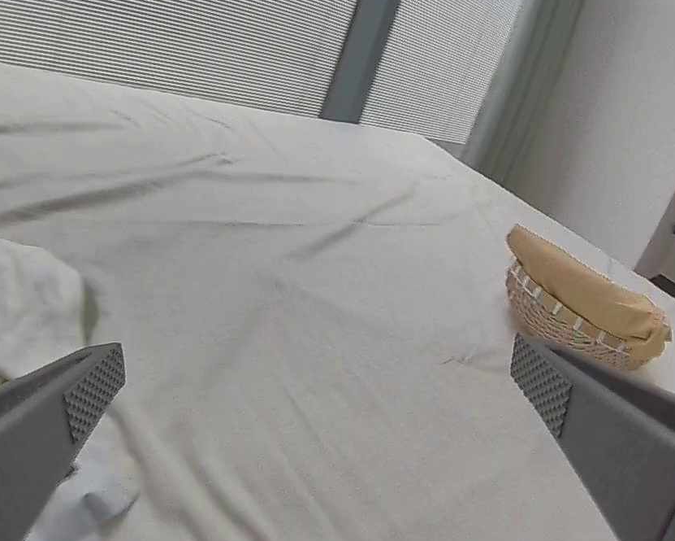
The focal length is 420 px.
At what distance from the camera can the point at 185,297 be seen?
1.498 feet

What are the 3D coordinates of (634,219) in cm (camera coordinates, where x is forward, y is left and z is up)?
(173.8, -137.1, 15.3)

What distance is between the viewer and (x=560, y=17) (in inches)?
62.77

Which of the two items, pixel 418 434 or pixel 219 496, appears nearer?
pixel 219 496

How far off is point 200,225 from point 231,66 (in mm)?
870

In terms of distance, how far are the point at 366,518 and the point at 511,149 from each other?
1.95m

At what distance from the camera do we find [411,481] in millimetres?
380

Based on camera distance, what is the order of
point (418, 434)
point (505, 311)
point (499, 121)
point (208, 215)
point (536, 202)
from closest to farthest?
point (418, 434) → point (208, 215) → point (505, 311) → point (499, 121) → point (536, 202)

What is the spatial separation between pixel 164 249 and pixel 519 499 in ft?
1.54

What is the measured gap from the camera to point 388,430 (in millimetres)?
418

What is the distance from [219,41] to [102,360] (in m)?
1.30

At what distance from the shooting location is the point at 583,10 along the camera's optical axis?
1634 mm

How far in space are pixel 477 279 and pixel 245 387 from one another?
47.7cm

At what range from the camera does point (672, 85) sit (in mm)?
1468

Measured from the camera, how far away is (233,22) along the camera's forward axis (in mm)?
1114

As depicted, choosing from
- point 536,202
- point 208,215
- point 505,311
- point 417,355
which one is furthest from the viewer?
point 536,202

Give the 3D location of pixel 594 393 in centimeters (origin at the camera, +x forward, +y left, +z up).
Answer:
(7.6, -4.8, -2.6)

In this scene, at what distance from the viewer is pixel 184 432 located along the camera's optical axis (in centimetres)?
33.9

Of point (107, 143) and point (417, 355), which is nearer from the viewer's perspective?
point (417, 355)

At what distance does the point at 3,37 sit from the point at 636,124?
7.975 ft

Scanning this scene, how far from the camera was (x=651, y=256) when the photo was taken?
182.0cm

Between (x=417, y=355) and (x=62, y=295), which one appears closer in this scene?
(x=62, y=295)

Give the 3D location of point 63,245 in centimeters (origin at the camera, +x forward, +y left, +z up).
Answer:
(42.8, 30.8, 1.2)
